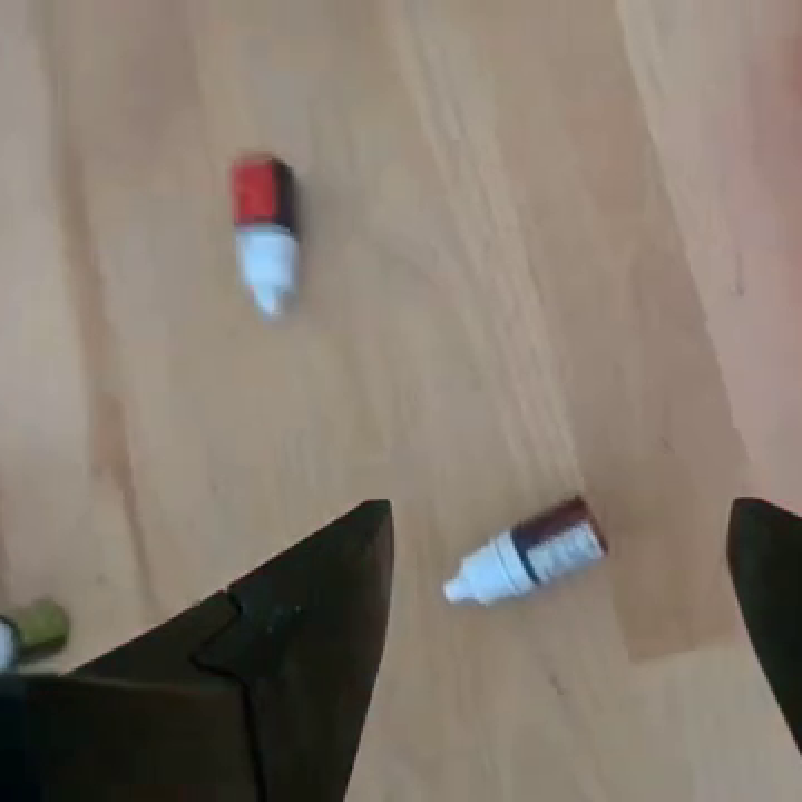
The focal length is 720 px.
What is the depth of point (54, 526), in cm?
23.2
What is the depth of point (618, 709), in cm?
21.1
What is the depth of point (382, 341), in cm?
22.9
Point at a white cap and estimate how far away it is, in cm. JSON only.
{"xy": [266, 241], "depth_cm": 21.7}
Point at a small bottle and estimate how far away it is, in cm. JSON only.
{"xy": [553, 544], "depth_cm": 19.9}
